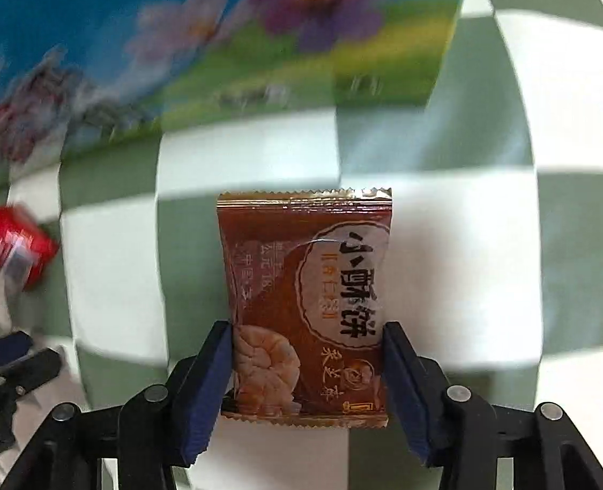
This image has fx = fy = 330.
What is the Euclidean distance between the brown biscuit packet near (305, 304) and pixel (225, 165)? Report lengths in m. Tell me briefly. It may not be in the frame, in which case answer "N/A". Close to 0.08 m.
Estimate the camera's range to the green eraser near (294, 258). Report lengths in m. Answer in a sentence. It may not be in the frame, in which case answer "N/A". N/A
